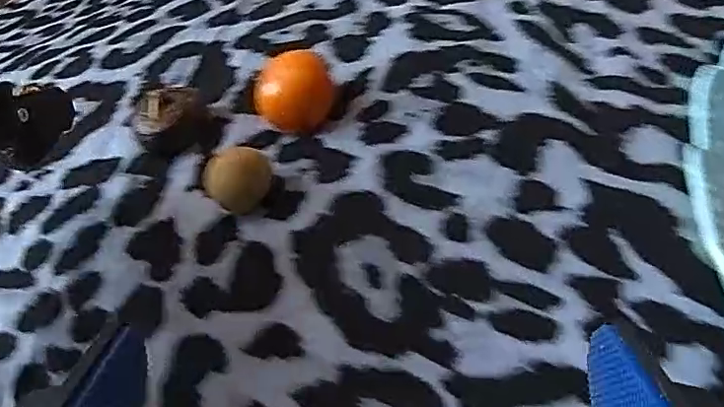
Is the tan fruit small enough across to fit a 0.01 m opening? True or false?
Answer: False.
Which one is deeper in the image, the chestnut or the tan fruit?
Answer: chestnut
